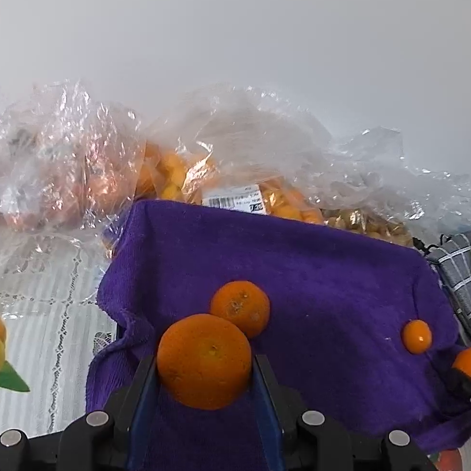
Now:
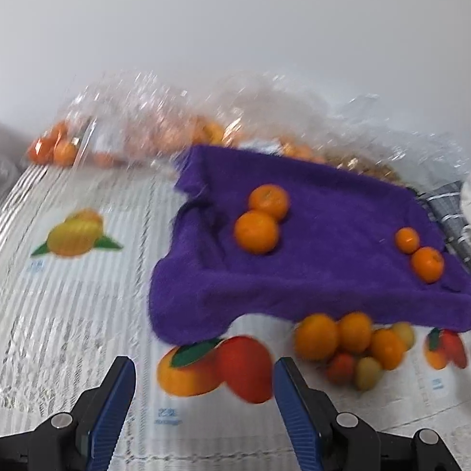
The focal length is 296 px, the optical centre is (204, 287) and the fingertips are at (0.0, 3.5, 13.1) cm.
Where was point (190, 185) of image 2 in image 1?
[114, 311]
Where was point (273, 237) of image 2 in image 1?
[239, 373]
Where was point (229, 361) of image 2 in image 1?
out of view
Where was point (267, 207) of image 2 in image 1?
[237, 319]
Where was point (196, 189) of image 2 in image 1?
[122, 321]
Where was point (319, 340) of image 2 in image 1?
out of view
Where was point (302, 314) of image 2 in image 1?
out of view
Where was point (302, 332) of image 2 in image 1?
out of view
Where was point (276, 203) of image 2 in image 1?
[249, 312]
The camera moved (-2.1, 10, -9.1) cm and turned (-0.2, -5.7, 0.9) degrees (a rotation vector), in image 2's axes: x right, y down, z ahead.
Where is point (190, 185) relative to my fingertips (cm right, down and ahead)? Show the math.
In image 1: (114, 311)
Lens distortion: small
Corrected for the turn = (114, 311) rotated by (0.2, 5.7, -0.9) degrees = (146, 311)
Parallax in y = 311 - 185 = 126 px
Pixels from centre = 311 - 287 = 24 px
Depth = (focal length × move down - pixels from centre × move ahead) / parallax = (296 × 10 - 24 × (-9.1)) / 126 = (2960 - (-218.4)) / 126 = 3178.4 / 126 = 25.2 cm
Right of the camera ≈ -1.2 cm
Down from the camera ≈ -9.1 cm
Offset = (right, down, depth) - fingertips = (-1.2, -9.1, 25.2) - (0.0, 3.5, 13.1) = (-1.2, -12.6, 12.1) cm
Between the fingers? no
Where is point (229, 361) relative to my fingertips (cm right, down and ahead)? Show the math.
In image 1: out of view, so can't triangulate
Depth ≈ 20.3 cm
Right of the camera = (x - centre x) × depth / focal length = (229 - 204) × 20.3 / 296 = 1.7 cm
Down from the camera = (y - centre y) × depth / focal length = (361 - 287) × 20.3 / 296 = 5.1 cm
Offset = (right, down, depth) - fingertips = (1.7, 5.1, 20.3) - (0.0, 3.5, 13.1) = (1.7, 1.6, 7.2) cm
Between the fingers? no
